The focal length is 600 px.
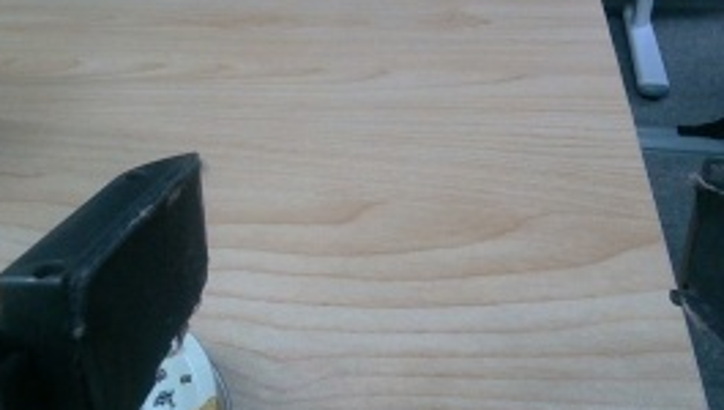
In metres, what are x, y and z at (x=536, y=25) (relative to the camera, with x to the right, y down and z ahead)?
(0.094, -0.096, 0.308)

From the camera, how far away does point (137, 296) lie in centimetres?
7.7

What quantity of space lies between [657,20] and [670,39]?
13.3 centimetres

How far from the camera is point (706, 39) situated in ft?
5.222

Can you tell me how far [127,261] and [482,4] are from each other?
0.309 m

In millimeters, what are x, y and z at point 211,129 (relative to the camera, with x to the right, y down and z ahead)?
(-64, -32, 254)

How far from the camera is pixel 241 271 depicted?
0.615 ft

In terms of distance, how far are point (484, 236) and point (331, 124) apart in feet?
0.296

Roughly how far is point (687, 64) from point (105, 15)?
1.531 m

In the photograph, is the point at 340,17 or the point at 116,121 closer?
the point at 116,121

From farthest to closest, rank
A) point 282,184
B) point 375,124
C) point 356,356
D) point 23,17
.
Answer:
point 23,17 → point 375,124 → point 282,184 → point 356,356

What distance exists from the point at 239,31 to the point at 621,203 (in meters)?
0.231

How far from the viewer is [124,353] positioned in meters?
0.074

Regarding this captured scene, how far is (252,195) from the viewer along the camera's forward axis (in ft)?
0.712

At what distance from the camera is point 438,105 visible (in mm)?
254

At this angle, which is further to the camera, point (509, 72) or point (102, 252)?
point (509, 72)

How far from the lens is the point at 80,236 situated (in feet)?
0.234

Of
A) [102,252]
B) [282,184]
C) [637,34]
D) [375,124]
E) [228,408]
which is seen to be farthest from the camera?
[637,34]

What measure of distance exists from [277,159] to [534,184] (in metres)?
0.098

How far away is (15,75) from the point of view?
313 millimetres

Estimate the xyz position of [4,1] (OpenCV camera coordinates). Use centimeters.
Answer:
(-24.9, -14.2, 41.0)

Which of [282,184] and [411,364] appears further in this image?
[282,184]

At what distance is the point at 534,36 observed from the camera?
29.8 cm
